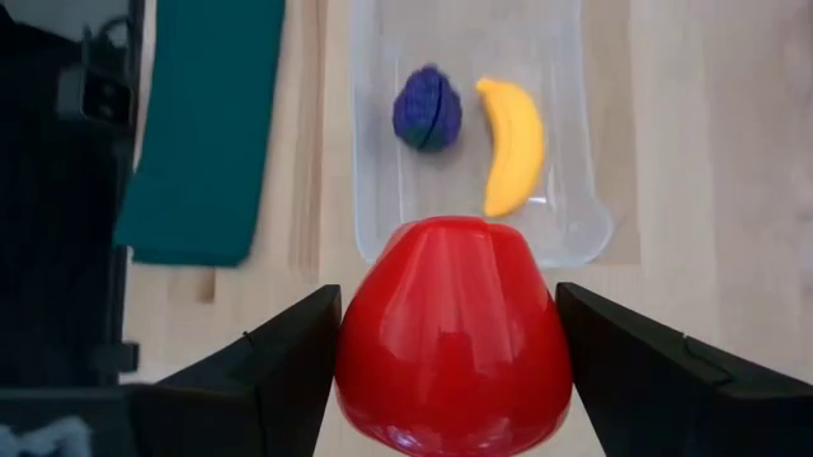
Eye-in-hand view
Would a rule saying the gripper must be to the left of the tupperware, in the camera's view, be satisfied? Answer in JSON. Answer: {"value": "no"}
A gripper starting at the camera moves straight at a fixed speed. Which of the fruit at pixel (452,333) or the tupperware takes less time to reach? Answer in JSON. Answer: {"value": "the fruit"}
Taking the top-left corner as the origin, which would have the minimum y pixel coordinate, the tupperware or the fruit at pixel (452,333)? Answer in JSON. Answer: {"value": "the tupperware"}
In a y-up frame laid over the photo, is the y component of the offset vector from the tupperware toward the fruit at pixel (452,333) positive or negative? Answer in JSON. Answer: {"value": "negative"}
